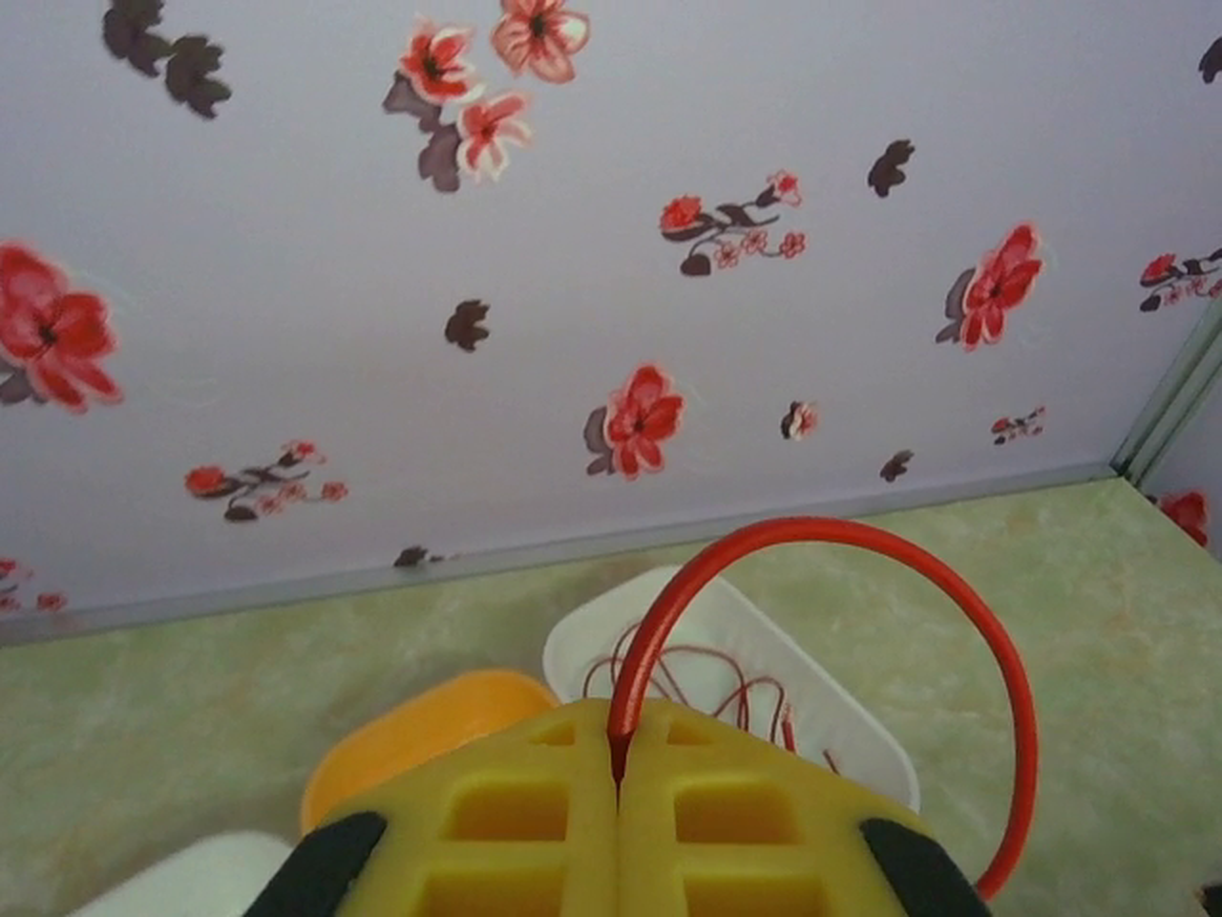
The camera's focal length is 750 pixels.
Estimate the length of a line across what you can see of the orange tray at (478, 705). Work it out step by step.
Actual size ≈ 14.9 cm
Edge pixels: (303, 794), (530, 679)
Size in pixels = sqrt((530 - 303)^2 + (794 - 679)^2) = 254 px
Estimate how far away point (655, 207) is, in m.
0.526
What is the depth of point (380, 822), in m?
0.063
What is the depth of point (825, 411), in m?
0.692
